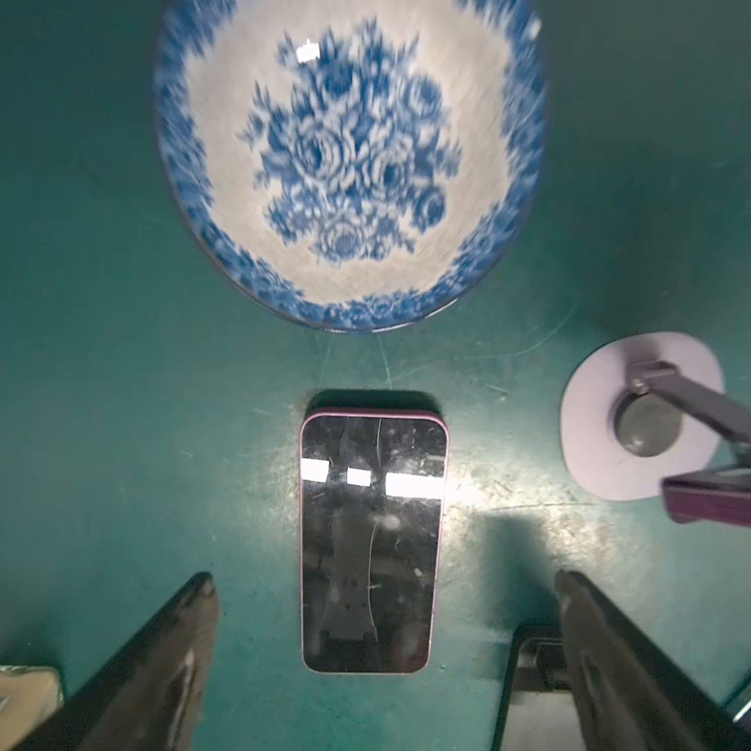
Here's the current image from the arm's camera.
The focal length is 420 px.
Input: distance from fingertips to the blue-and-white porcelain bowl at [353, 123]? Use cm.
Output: 15.9 centimetres
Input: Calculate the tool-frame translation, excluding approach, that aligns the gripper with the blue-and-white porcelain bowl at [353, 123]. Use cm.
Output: Left: 1.3 centimetres / up: 9.2 centimetres
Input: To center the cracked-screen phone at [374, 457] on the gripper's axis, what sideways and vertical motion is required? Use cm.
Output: Left: 0.6 centimetres / down: 4.2 centimetres
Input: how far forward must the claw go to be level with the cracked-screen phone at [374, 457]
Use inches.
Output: 4.0 inches
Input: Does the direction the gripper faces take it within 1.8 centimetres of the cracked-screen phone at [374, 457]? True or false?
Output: False
